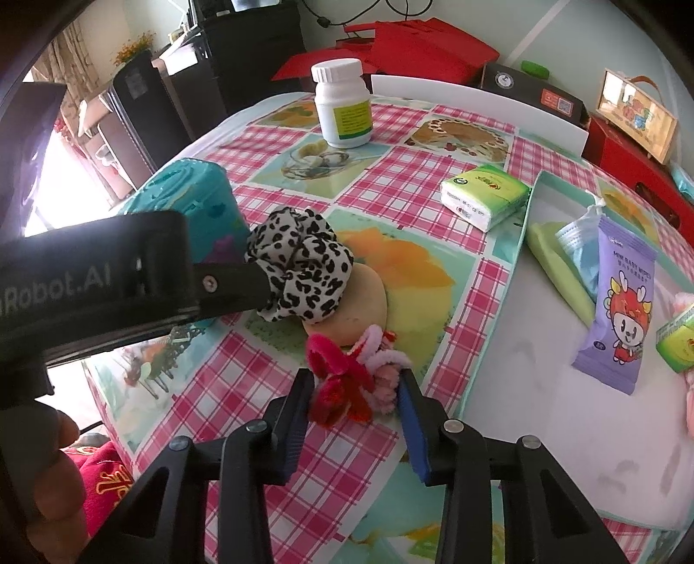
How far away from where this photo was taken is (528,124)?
0.283m

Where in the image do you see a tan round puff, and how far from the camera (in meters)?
(368, 300), 0.138 meters

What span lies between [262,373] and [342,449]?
6.2cm

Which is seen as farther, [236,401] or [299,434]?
[236,401]

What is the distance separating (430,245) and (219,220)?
0.435ft

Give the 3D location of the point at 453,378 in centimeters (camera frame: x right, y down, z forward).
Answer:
(5.2, 3.8, 12.7)

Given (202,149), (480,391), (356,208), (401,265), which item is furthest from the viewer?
(202,149)

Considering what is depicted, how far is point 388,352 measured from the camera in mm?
120

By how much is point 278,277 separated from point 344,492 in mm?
109

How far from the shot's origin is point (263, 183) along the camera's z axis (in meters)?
0.240

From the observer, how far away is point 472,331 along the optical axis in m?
0.138

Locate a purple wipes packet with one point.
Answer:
(616, 312)

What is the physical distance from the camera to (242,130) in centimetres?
32.9

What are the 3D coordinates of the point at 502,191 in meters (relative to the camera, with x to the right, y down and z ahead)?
(0.111, -0.085, 0.161)

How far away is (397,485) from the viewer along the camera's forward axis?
10.4 cm

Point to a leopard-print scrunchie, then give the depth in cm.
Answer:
(299, 268), 12.9 cm

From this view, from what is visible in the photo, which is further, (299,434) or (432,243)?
(432,243)

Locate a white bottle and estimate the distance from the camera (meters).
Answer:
[344,103], 0.208 meters

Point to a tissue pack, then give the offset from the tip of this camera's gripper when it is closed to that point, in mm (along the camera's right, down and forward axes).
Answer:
(484, 195), offset (92, -114, 30)

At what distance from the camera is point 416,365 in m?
0.134

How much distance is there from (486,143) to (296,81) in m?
0.621

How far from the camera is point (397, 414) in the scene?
12.3 centimetres
